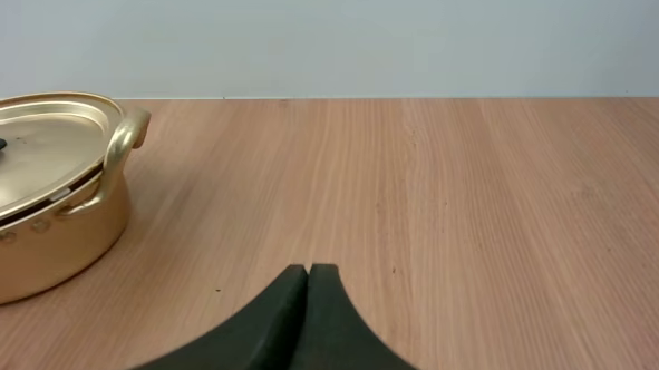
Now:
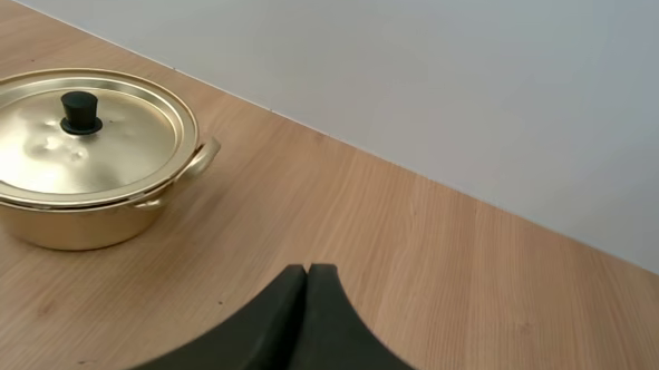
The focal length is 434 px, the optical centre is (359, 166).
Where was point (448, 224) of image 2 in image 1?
[455, 129]
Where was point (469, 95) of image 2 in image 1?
out of view
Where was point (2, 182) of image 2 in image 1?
out of view
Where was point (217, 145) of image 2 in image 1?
[147, 116]
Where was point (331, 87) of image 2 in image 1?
[272, 41]
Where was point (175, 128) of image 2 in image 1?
[100, 123]
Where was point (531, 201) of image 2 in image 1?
[533, 73]
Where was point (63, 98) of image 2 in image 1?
out of view
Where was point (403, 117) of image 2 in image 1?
[359, 40]
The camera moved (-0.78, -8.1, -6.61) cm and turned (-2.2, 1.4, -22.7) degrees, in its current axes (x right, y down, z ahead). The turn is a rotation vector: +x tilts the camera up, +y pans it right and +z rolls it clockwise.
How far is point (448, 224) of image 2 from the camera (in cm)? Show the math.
Match in image 1: (455, 129)
Lens distortion: small
Corrected for the turn = (455, 129) rotated by (2.2, -1.4, 22.7) degrees = (454, 151)
Shift in y = 151 - 224 = -73 px
Pixels from centre = 151 - 166 = -15 px
Depth = (focal length × move down - pixels from centre × move ahead) / shift = (434 × (-8.1) - (-15) × (-6.61)) / (-73) = (-3515.4 - 99.15) / (-73) = -3614.55 / (-73) = 49.5 cm
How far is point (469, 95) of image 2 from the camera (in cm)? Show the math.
Match in image 1: out of view, so can't triangulate
Estimated depth ≈ 47.0 cm
